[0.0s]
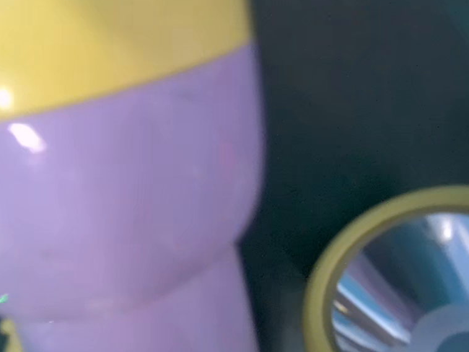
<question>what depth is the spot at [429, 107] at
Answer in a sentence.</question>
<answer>The depth is 92 mm.</answer>
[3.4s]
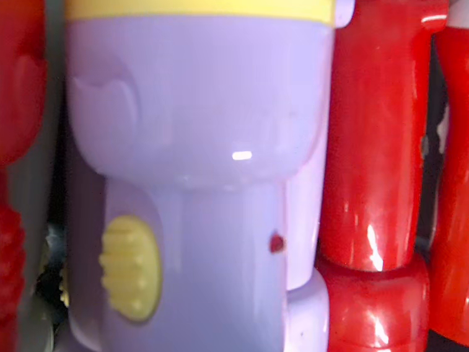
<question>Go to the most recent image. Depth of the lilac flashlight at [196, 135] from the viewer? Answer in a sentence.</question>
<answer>I'd estimate 62 mm.</answer>
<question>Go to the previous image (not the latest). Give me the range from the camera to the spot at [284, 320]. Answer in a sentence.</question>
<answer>I'd say 102 mm.</answer>
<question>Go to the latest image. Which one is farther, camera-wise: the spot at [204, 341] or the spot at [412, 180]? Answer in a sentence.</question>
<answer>I think the spot at [412, 180].</answer>
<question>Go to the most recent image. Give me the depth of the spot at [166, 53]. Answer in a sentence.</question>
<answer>The depth is 60 mm.</answer>
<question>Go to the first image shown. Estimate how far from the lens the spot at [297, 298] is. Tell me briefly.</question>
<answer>101 mm.</answer>
